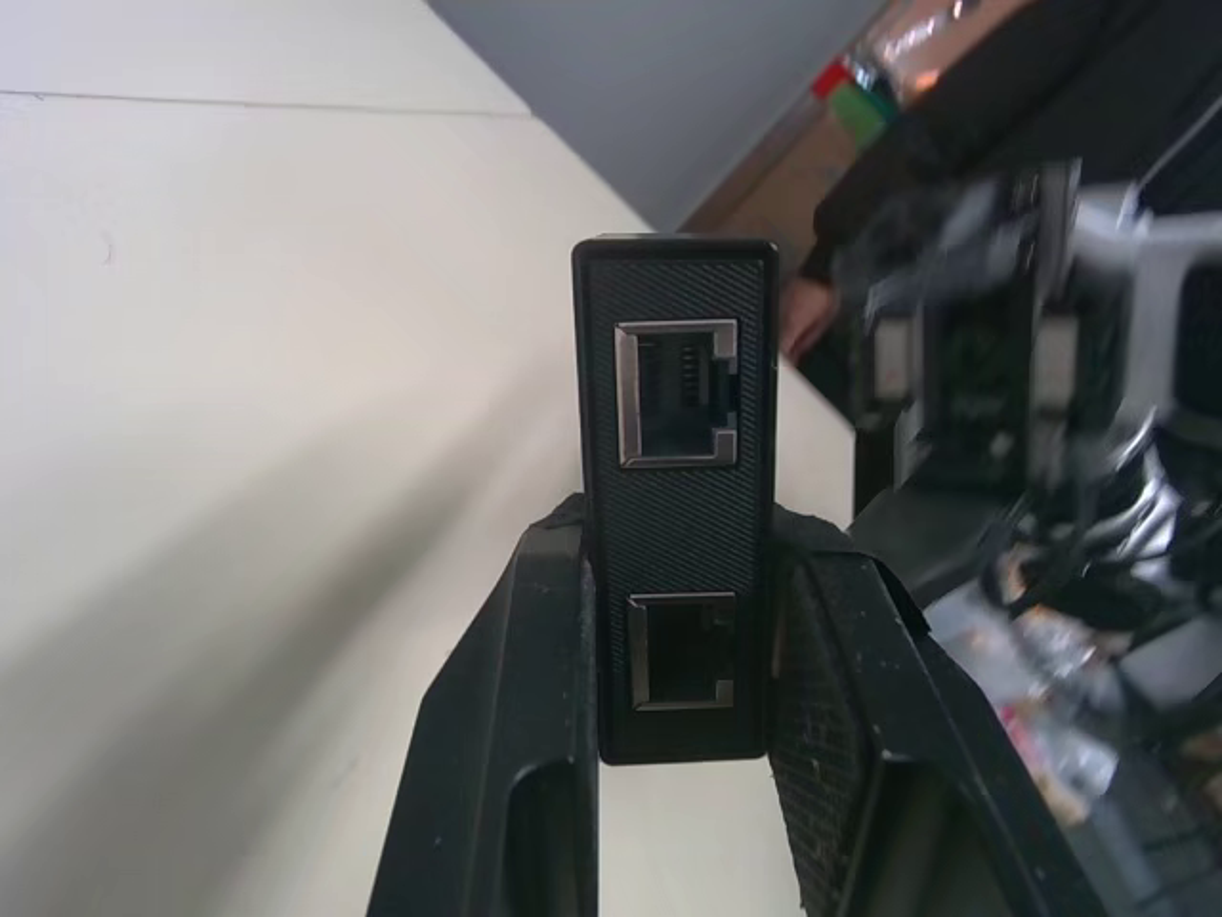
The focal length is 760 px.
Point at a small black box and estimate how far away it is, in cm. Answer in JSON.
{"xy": [676, 310], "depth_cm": 7.7}
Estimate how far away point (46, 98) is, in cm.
24.7
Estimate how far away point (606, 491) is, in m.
0.08
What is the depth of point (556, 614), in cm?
7.0
